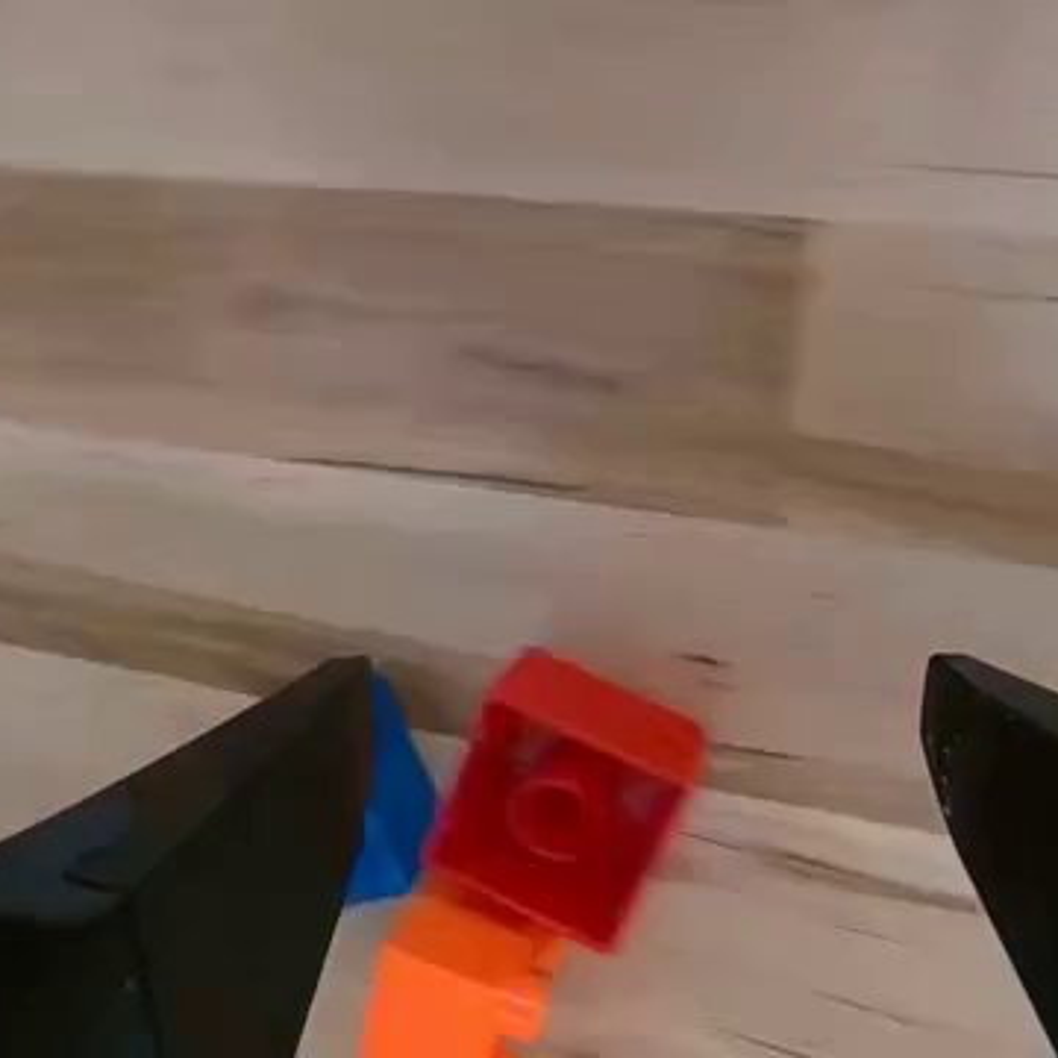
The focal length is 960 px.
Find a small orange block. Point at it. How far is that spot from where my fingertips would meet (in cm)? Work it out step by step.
Where the fingertips would meet: at (660, 696), depth ~ 10.9 cm
Small orange block: at (471, 959), depth ~ 14.3 cm
Forward = object depth - fingertip depth = 14.3 - 10.9 = 3.4 cm
Right of the fingertips ~ -2.5 cm
Down from the fingertips ~ 4.5 cm
Total distance = sqrt(forward**2 + right**2 + down**2) = sqrt(3.4**2 + (-2.5)**2 + 4.5**2) = 6.2 cm
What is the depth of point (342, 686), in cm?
9.7
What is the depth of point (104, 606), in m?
0.182
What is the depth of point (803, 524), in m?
0.143
